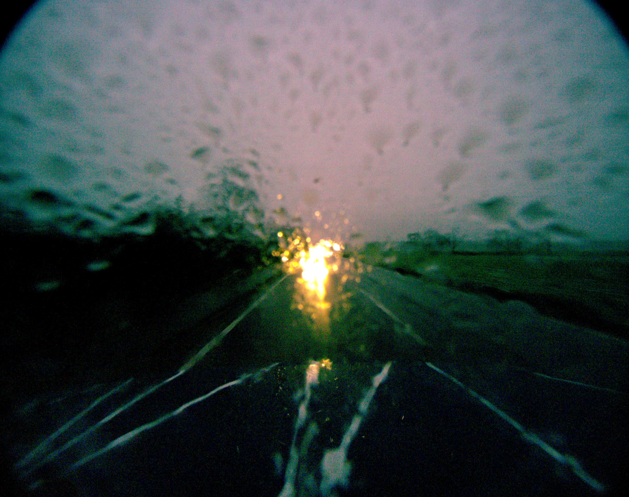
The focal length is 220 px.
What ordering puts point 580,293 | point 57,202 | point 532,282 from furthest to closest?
point 57,202 → point 532,282 → point 580,293

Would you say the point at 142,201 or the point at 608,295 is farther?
the point at 142,201

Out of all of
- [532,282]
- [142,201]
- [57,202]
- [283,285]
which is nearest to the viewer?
[283,285]

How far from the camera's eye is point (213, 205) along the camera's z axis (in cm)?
2525

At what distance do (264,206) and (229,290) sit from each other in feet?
64.0

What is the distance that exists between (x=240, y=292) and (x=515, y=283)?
64.9 ft

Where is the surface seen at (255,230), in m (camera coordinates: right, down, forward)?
(-8.75, -2.89, 31.97)

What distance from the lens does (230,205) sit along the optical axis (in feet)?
84.2

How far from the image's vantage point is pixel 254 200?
2855 centimetres

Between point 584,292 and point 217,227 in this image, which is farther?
point 217,227

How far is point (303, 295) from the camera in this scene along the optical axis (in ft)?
25.8

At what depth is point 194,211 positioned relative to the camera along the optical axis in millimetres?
49793

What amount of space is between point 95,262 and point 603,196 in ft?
32.2

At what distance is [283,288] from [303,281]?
1941 millimetres

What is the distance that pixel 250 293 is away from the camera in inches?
371

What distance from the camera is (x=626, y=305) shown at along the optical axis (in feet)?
34.9

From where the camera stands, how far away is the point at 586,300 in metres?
11.5

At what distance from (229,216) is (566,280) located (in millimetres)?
34169

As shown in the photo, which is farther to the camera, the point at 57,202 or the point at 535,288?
the point at 57,202

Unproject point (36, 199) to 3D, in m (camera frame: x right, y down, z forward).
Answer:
(-30.55, -5.67, 24.18)

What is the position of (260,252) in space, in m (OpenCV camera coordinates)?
(-6.48, 0.24, 26.02)

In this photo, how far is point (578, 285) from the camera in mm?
16282

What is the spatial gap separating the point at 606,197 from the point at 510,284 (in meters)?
19.6
